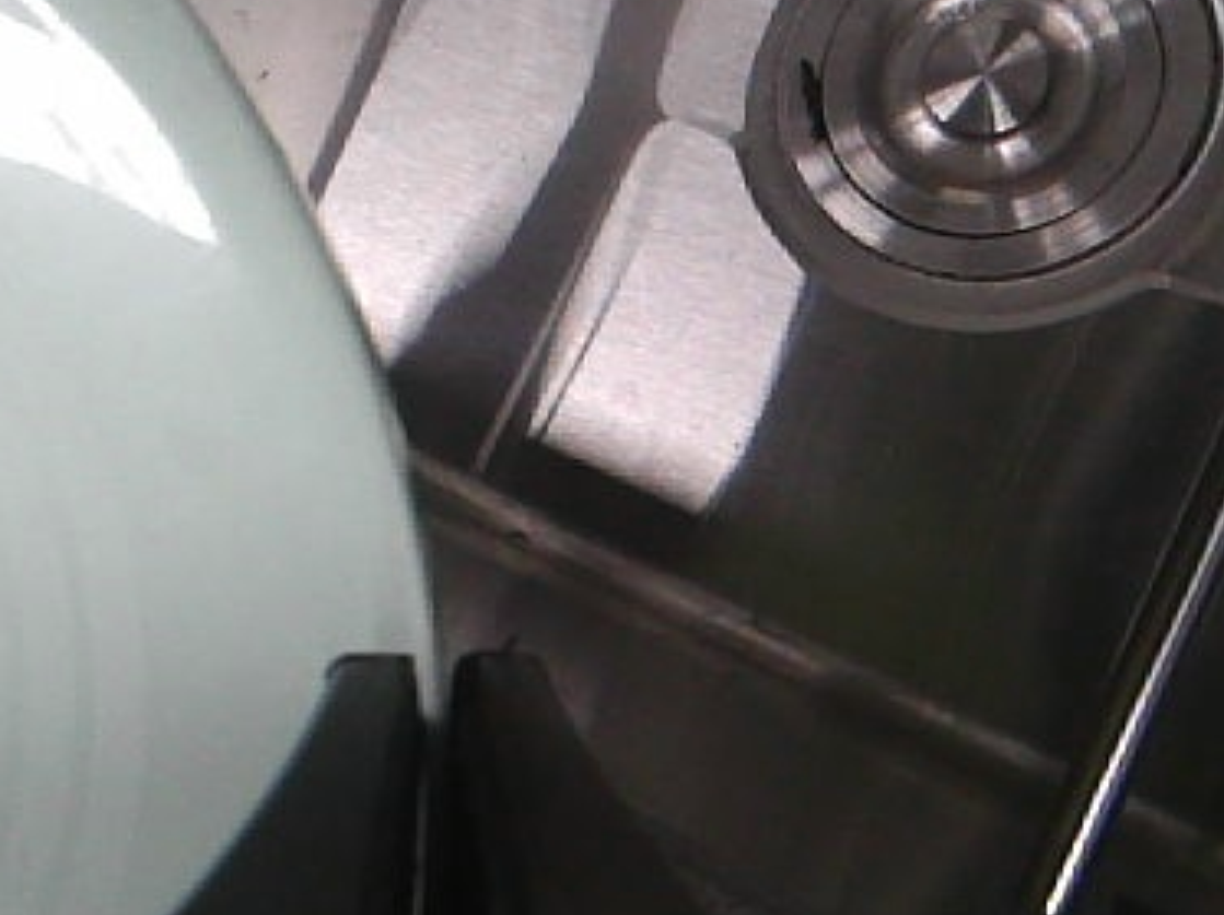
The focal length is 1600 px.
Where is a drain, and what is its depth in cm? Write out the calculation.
Pixel: (986, 90)
Endpoints: (757, 70), (1216, 121)
Size in the image = sqrt((1216 - 757)^2 + (121 - 70)^2) = 462 px
True size: about 12.3 cm
Depth = focal length * true size / size in the image = 1600 * 12.3 / 462 = 42.6 cm
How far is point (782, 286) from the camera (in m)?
0.464
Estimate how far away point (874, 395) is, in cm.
44.8
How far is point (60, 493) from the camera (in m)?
0.141
